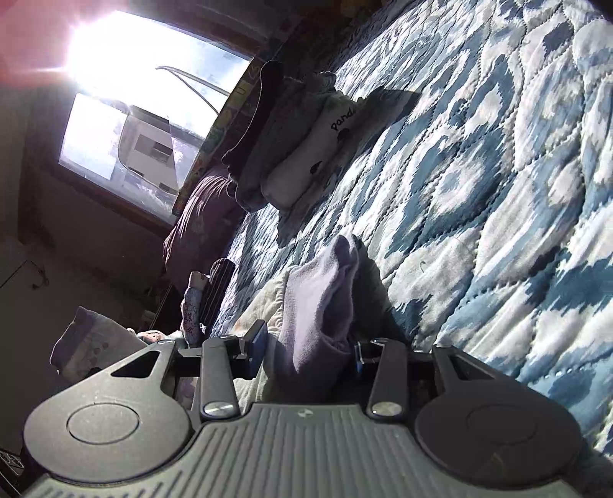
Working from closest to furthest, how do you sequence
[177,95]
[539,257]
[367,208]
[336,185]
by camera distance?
[539,257], [367,208], [336,185], [177,95]

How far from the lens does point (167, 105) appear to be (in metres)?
1.52

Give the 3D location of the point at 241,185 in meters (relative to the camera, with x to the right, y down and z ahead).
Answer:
(-0.103, -0.124, 0.466)

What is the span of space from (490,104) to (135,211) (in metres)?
2.20

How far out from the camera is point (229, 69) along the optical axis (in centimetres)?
144.0

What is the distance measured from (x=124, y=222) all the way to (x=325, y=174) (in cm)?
206.0

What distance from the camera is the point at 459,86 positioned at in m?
0.16

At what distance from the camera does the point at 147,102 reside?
4.962 feet

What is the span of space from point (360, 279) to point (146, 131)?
6.577 ft

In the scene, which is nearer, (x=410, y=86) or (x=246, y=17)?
(x=410, y=86)

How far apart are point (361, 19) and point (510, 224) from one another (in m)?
1.59

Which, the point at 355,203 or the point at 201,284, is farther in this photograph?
the point at 201,284

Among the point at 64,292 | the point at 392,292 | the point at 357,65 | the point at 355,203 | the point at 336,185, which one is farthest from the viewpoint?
the point at 64,292

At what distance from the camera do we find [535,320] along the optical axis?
6.9 centimetres

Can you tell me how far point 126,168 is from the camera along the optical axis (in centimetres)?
169.4

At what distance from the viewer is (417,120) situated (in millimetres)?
199

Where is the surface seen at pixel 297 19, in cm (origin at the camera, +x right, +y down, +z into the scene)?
(-2.8, -138.4, 122.0)

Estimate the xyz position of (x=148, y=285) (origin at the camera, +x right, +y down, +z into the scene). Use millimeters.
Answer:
(-1303, 229, 2164)

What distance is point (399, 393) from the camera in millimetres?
63

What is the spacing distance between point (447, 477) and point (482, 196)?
4.65 inches

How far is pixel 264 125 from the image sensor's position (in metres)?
0.40

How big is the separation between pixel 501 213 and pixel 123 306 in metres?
2.49

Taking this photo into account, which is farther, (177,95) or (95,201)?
(95,201)
